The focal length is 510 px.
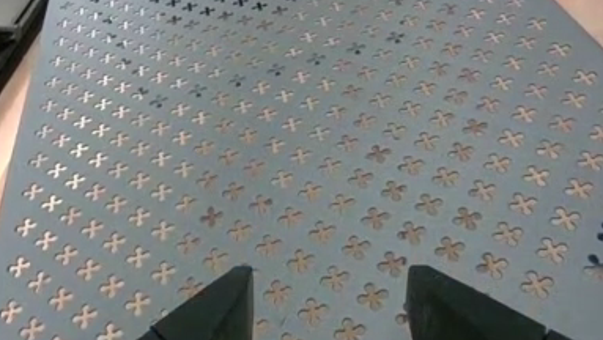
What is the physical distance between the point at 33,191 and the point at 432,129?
5.41 inches

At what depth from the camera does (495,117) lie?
0.533ft

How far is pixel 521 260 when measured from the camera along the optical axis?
0.13 metres

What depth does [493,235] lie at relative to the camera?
0.443 feet

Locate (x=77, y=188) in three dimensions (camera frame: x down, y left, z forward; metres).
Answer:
(0.006, 0.077, 0.173)

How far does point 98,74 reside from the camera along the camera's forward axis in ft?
0.71

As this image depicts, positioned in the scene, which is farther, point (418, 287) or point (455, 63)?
point (455, 63)

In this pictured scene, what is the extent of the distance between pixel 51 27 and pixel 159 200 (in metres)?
0.14

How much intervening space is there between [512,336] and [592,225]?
2.93 inches

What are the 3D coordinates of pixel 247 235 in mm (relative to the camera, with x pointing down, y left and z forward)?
(19, 16, 148)

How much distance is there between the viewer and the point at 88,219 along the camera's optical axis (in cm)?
16.3

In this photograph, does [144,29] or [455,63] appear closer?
[455,63]

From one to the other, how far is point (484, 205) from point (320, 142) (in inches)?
2.16

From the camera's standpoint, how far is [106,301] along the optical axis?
14.1 centimetres

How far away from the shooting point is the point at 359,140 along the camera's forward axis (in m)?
0.17

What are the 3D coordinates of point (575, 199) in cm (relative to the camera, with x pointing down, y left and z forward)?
(0.8, -7.3, 13.8)

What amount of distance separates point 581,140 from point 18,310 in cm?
17.2

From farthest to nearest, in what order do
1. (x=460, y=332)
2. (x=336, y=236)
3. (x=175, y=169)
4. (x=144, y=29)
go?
(x=144, y=29) > (x=175, y=169) > (x=336, y=236) > (x=460, y=332)

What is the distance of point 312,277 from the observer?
0.444ft

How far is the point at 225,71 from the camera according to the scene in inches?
7.94

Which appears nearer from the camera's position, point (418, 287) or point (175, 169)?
point (418, 287)

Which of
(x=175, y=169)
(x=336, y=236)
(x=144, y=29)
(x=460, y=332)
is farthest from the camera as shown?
(x=144, y=29)
